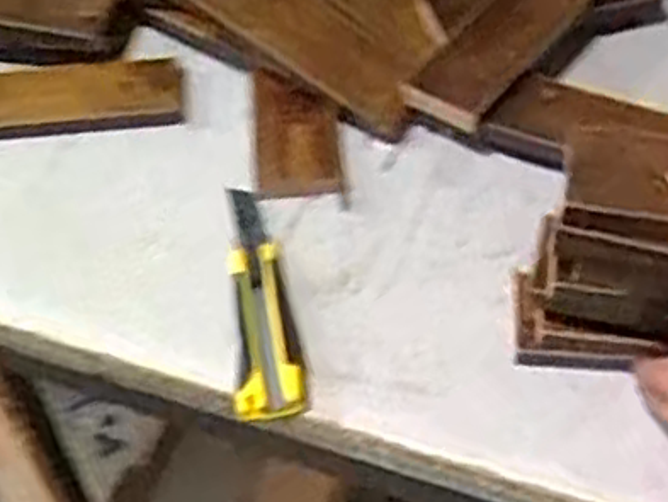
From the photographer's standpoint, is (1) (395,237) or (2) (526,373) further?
(1) (395,237)

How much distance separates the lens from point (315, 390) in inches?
23.72

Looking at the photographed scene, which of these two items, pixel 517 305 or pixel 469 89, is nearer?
pixel 517 305

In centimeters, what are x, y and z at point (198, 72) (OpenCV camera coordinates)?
(-10.4, -13.6, 78.8)

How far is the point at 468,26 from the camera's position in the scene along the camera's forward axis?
0.768 metres

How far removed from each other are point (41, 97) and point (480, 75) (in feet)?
1.072

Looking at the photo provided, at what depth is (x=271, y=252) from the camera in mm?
664

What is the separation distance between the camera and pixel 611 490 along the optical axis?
55.9 centimetres

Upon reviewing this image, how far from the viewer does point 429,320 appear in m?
0.644

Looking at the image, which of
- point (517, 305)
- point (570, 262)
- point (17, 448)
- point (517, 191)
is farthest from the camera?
point (17, 448)

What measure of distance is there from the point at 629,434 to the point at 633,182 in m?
0.143

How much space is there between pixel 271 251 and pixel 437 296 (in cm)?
11.1

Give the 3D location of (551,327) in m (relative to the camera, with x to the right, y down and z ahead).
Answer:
(0.127, 0.045, 0.604)

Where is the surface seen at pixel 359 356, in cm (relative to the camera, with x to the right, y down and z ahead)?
(1.5, 6.4, 62.1)

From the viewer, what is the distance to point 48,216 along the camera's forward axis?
0.708 meters

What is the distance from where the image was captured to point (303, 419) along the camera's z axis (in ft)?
1.969

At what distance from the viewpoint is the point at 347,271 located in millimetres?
667

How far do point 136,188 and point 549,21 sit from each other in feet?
1.051

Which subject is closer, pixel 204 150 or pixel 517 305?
pixel 517 305

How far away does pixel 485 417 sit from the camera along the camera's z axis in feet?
1.966

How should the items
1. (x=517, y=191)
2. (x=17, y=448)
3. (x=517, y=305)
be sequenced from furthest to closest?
(x=17, y=448) > (x=517, y=191) > (x=517, y=305)

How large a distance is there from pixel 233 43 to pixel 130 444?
1.645ft

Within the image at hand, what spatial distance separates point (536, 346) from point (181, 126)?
0.310m
